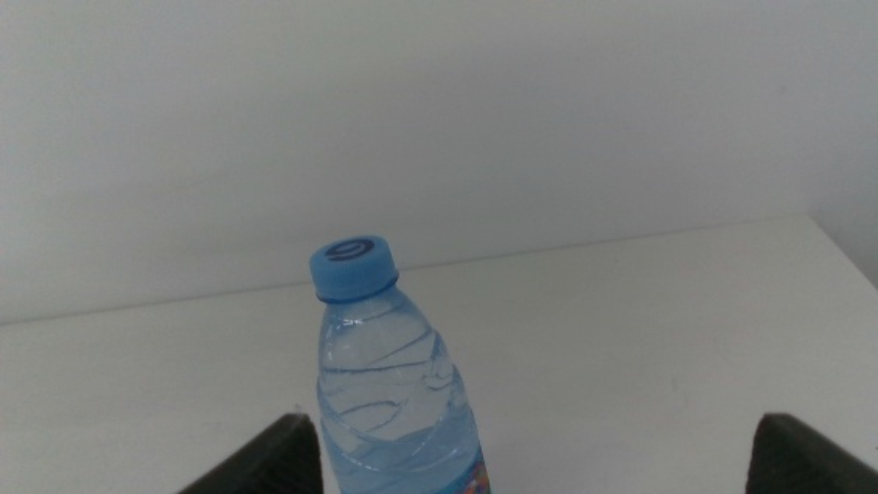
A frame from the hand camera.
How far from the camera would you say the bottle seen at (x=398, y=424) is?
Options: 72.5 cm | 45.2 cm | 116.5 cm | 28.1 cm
28.1 cm
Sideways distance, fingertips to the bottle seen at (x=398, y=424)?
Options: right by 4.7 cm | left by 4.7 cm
left by 4.7 cm
